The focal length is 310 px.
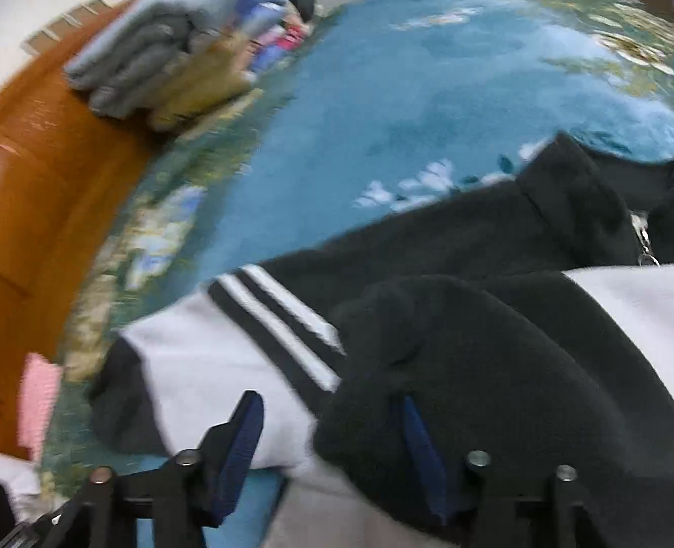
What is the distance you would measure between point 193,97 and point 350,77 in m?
0.483

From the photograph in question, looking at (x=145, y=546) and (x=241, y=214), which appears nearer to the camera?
(x=145, y=546)

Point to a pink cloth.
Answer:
(37, 399)

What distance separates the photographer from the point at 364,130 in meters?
0.316

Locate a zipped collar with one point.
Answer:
(637, 226)

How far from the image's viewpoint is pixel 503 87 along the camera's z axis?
0.853ft

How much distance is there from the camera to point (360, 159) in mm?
289

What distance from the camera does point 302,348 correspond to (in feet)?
0.583

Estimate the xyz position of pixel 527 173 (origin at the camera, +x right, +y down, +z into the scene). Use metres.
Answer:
(0.119, -0.067, 0.163)

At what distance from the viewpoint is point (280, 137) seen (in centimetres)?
40.1

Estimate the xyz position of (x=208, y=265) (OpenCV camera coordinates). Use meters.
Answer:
(-0.136, -0.011, 0.312)

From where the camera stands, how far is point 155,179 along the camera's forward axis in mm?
614

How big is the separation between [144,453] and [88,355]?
0.283 metres

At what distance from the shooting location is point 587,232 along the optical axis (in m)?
0.126

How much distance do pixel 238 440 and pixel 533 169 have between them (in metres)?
0.209

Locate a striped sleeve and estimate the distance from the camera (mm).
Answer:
(284, 327), 192 mm

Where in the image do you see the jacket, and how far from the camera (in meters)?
(501, 363), 0.105 meters

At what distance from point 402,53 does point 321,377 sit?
50.0cm

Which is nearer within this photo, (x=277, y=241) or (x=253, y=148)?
(x=277, y=241)

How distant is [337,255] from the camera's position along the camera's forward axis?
208mm

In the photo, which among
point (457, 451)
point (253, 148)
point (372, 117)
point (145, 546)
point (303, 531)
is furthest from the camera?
point (253, 148)
